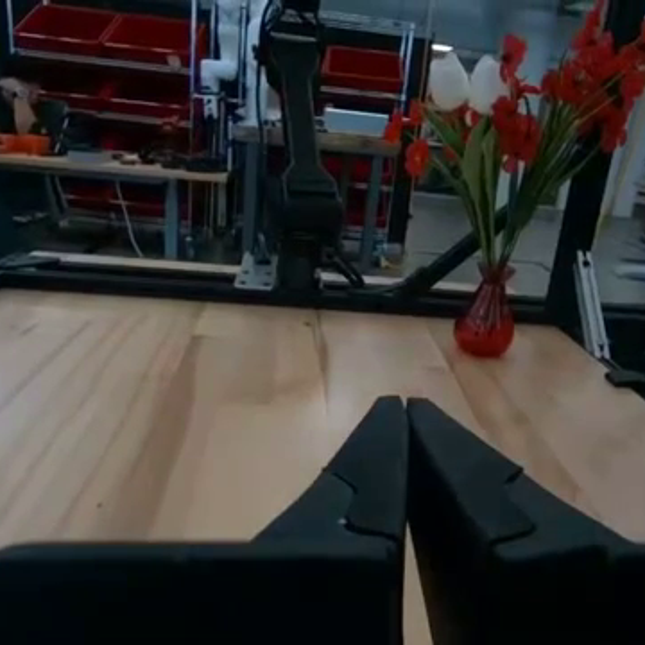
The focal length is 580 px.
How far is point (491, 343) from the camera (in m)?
0.658
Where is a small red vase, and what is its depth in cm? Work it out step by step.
Position in the image: (482, 319)
Endpoints: (483, 271), (483, 357)
Size in pixels = 357 − 271 = 86 px
Physical size ≈ 9.7 cm
Depth = focal length × physical size / size in pixels = 580 × 9.7 / 86 = 65.4 cm
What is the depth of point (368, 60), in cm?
451.3
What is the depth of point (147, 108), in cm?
347.7
